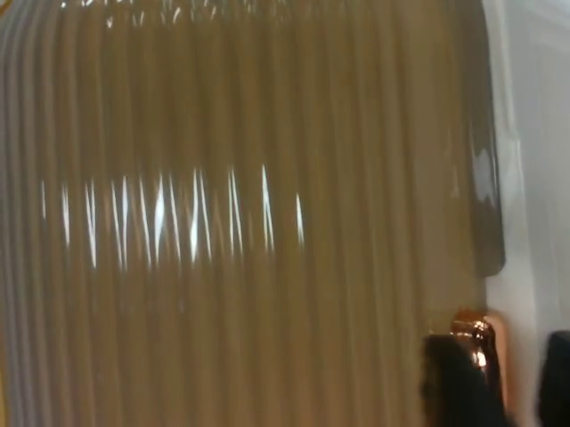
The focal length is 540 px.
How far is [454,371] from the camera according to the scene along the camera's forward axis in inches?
3.88

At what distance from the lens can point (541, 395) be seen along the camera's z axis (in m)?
0.122

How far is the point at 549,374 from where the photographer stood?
11.8 centimetres

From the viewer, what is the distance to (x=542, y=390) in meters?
0.122
